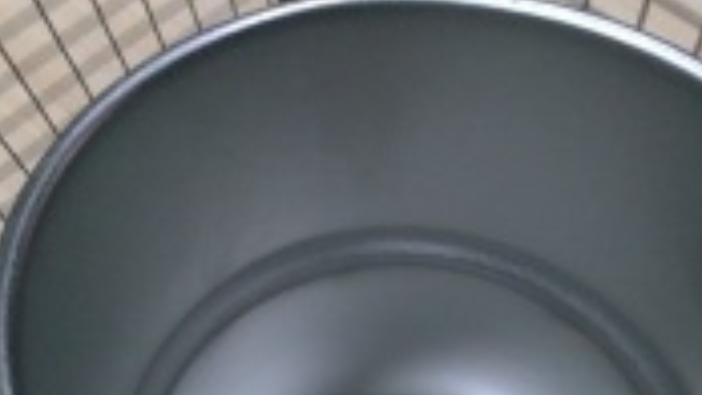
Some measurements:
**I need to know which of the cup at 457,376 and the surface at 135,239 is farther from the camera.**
the cup at 457,376

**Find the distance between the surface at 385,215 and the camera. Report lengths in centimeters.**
approximately 11 centimeters

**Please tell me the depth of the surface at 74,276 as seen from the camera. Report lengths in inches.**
approximately 3 inches

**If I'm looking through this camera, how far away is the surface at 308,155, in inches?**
approximately 4 inches

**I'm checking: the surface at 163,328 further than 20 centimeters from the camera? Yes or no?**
no

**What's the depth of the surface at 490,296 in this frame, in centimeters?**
approximately 11 centimeters

